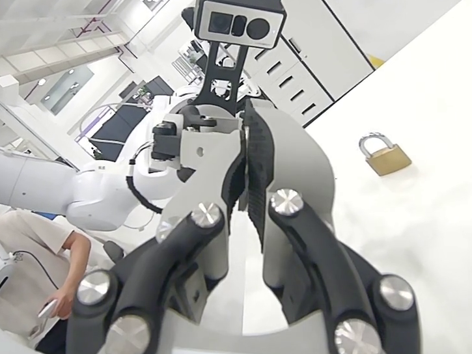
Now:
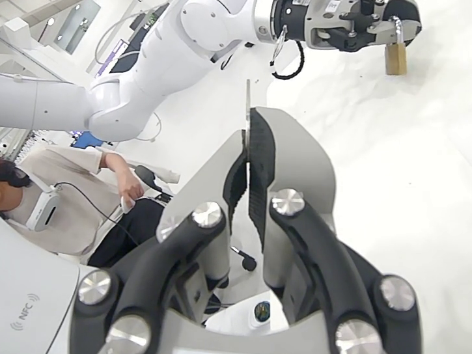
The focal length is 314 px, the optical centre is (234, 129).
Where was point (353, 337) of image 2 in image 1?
on the gripper
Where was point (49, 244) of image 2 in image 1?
out of view
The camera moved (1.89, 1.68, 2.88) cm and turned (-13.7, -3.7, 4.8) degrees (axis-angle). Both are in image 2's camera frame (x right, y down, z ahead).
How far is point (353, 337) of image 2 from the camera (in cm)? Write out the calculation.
Match in image 1: it moves with the camera, so can't triangulate
Estimated depth ~ 6.6 cm
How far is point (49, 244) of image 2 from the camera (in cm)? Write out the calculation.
Match in image 1: out of view, so can't triangulate
Estimated depth ~ 113.4 cm
